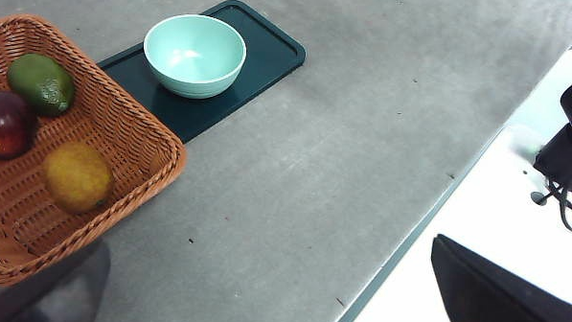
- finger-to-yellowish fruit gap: 33 cm
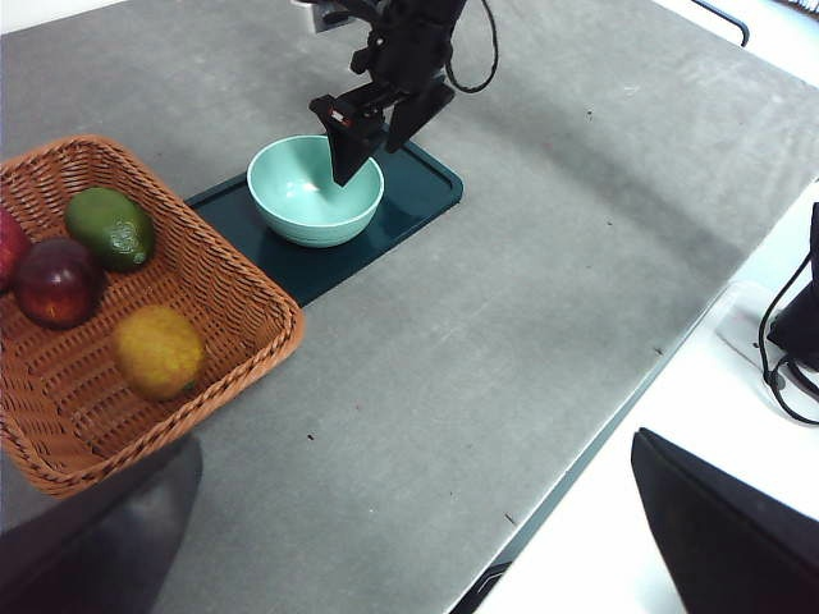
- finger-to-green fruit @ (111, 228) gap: 42 cm
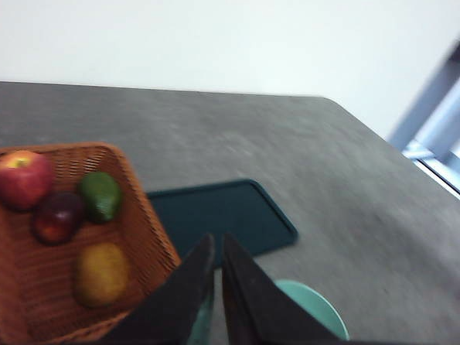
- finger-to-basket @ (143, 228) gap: 35 cm
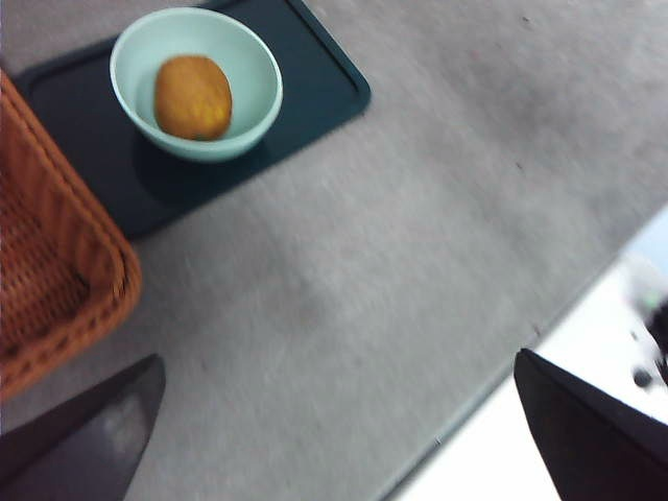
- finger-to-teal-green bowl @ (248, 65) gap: 33 cm
